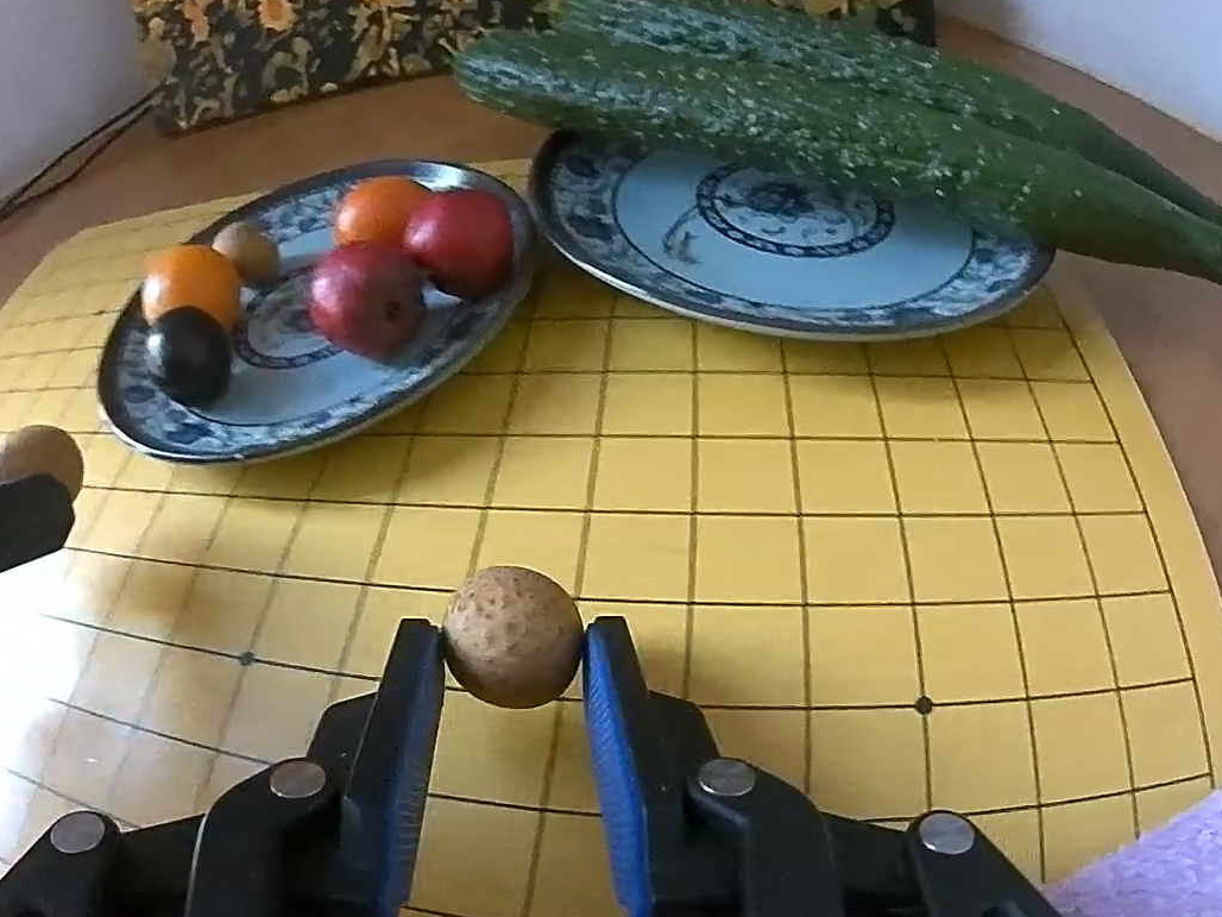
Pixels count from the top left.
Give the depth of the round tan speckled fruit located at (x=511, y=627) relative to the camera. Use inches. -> 4.5
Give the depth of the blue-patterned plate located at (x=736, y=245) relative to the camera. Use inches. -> 8.3
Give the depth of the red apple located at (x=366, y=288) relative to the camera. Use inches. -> 7.3
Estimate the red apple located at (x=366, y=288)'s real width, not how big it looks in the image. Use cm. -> 3.2
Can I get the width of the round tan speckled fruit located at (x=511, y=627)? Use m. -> 0.022
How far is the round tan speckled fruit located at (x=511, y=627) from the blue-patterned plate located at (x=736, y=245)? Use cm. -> 15.0
